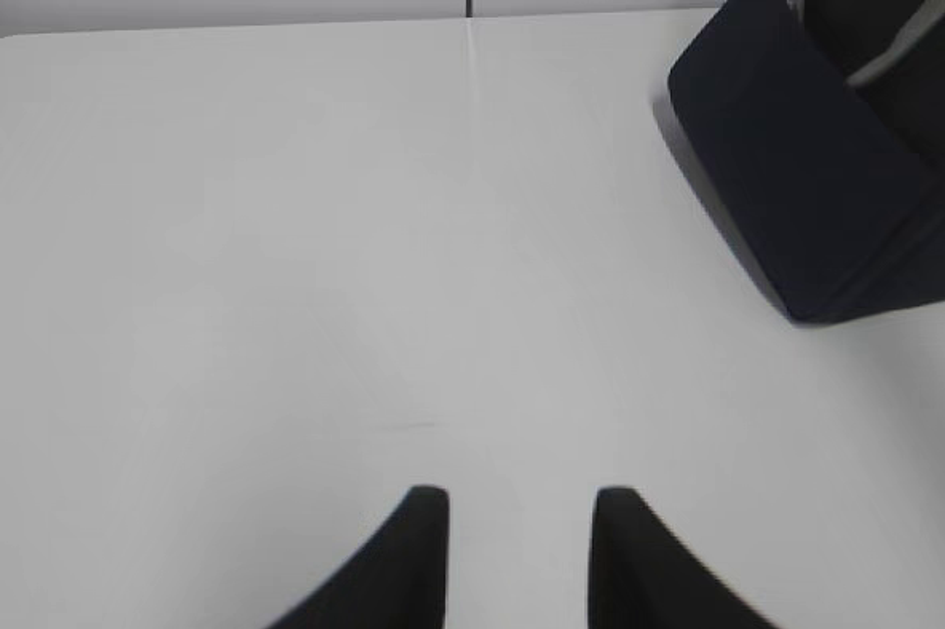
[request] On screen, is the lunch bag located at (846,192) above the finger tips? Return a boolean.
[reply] True
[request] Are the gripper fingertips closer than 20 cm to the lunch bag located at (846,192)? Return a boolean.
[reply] False
